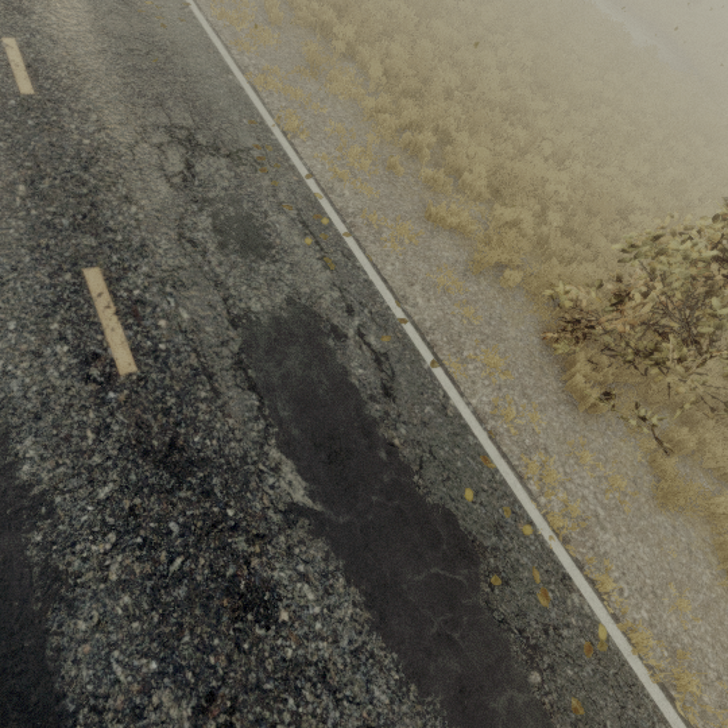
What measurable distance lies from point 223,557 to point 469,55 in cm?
1329

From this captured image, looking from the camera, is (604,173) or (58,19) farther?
(604,173)

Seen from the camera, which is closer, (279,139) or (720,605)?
(720,605)

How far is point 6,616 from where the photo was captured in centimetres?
321

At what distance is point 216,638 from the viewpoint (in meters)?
3.59

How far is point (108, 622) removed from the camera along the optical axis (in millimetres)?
3402

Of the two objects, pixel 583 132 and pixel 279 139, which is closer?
pixel 279 139

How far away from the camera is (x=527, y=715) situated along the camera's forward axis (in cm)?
418

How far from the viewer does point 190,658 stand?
3471 mm

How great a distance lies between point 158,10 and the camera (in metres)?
8.32

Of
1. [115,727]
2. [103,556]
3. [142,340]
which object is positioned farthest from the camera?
[142,340]

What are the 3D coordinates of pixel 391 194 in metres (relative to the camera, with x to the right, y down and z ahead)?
(0.49, -3.16, 8.02)

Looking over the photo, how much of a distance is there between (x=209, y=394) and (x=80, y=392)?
125cm

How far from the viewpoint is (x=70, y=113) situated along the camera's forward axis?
19.8 ft

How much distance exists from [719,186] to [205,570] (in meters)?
15.5

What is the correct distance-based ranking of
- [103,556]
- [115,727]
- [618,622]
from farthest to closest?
[618,622] > [103,556] > [115,727]

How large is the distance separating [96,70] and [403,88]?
6.56 m

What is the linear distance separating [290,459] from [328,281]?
2701mm

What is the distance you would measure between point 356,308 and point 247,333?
1.64m

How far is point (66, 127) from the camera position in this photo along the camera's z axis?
5.87 metres

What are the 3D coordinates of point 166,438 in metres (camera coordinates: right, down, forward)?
(-2.00, 0.75, 4.23)

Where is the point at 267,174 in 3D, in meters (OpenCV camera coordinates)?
(-1.59, -3.09, 6.87)

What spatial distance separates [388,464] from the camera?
16.3ft
